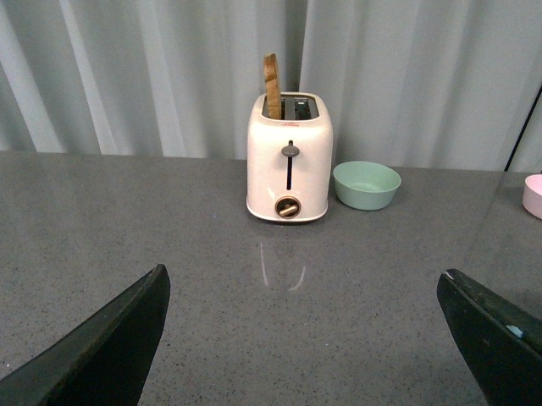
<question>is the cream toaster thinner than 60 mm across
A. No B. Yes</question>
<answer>A. No</answer>
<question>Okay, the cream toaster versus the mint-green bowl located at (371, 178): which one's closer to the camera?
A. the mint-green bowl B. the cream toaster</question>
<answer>B. the cream toaster</answer>
